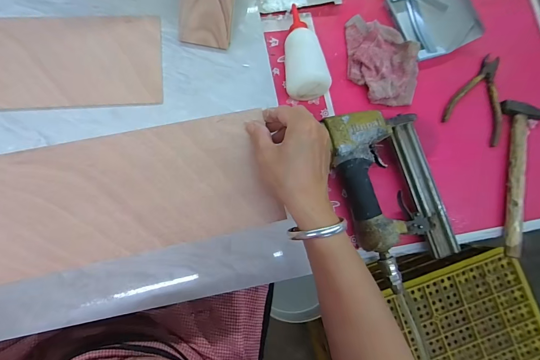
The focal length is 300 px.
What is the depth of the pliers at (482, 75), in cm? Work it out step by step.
Edges: (495, 57), (495, 146)
Actual size across the view ≈ 14.8 cm
Size in pixels = 146 − 57 = 89 px
Distance = focal length × actual size ÷ size in pixels = 300 × 14.8 ÷ 89 = 49.9 cm
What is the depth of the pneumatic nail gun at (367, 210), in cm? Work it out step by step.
Edges: (340, 115), (400, 293)
Actual size across the view ≈ 26.7 cm
Size in pixels = √((400 − 340)² + (293 − 115)²) = 188 px
Distance = focal length × actual size ÷ size in pixels = 300 × 26.7 ÷ 188 = 42.6 cm
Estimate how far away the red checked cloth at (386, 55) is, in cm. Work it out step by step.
Edges: (378, 21), (378, 104)
Actual size across the view ≈ 13.3 cm
Size in pixels = 104 − 21 = 83 px
Distance = focal length × actual size ÷ size in pixels = 300 × 13.3 ÷ 83 = 48.1 cm
